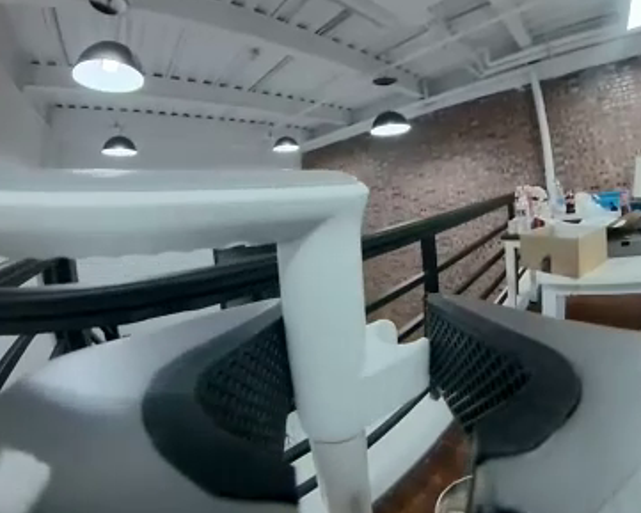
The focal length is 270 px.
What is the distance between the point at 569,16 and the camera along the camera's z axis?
149.5cm

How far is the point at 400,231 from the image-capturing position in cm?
93.8

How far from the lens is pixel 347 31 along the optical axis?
231.8 centimetres

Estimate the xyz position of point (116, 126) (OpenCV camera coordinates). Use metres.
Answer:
(-3.873, -2.073, 4.024)

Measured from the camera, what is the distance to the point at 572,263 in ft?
2.23

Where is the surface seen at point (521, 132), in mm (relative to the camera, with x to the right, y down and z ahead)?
(2788, -1566, 2798)

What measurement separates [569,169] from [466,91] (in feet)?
6.27

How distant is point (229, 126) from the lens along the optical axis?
17.594 feet

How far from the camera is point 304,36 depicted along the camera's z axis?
2.27 m

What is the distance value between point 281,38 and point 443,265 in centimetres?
263.9

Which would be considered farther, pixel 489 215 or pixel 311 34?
pixel 489 215

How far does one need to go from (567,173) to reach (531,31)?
1.99 metres

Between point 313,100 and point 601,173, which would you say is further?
point 313,100

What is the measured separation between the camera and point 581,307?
177.5 centimetres

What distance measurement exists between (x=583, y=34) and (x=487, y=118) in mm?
1782

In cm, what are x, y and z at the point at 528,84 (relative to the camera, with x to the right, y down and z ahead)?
(286.2, -219.1, 247.0)

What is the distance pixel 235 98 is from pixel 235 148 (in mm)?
1822

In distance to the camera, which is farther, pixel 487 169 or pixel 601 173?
pixel 487 169

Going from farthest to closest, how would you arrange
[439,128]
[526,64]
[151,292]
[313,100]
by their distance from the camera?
[313,100] > [439,128] > [526,64] > [151,292]

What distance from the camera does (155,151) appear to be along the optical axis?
4607mm

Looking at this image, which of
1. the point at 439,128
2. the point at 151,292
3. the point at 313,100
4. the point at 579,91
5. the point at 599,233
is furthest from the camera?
the point at 313,100

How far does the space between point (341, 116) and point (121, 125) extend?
14.627 feet

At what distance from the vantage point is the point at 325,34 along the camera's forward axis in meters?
2.38
